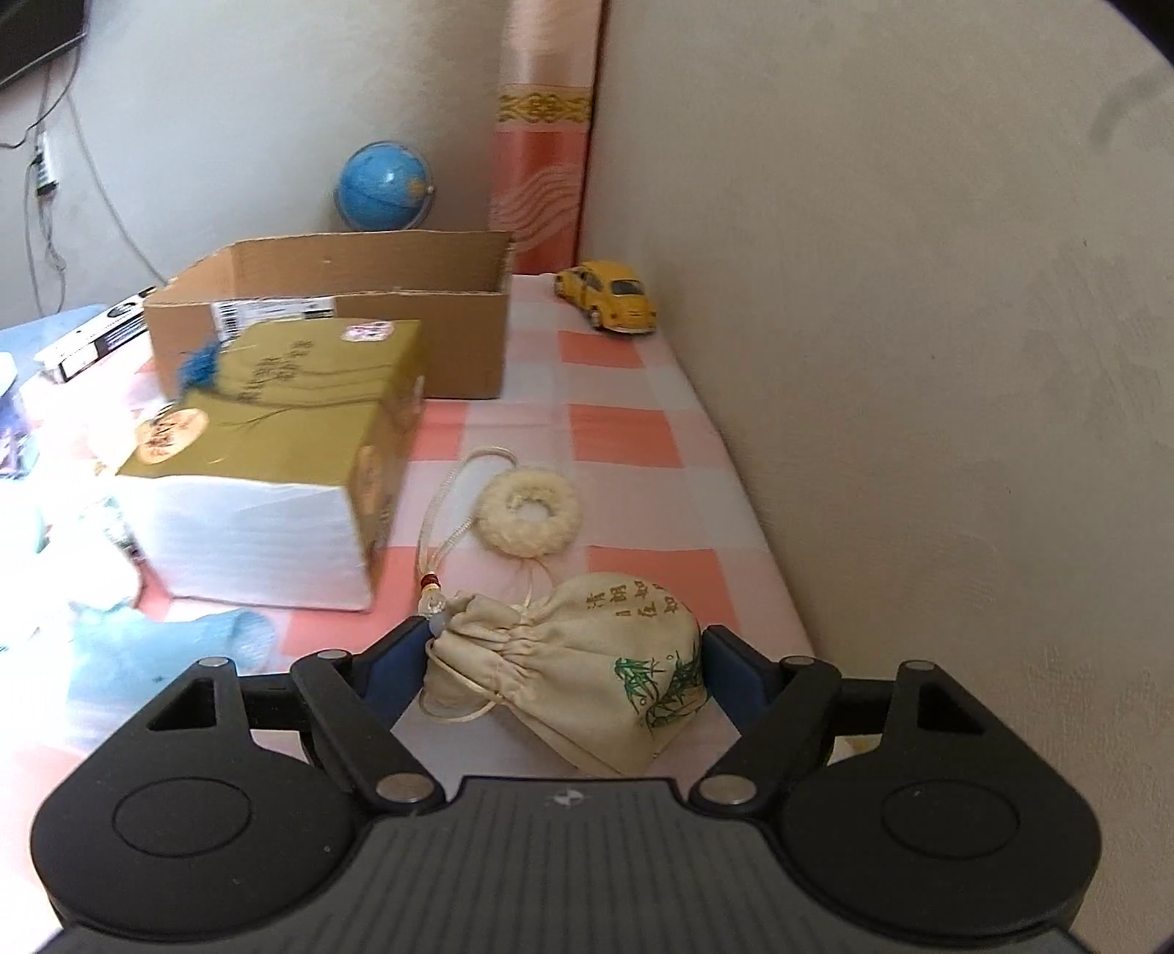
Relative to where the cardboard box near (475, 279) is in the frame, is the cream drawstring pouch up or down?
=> down
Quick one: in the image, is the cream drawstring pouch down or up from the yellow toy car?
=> down
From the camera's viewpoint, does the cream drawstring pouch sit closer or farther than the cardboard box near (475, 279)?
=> closer
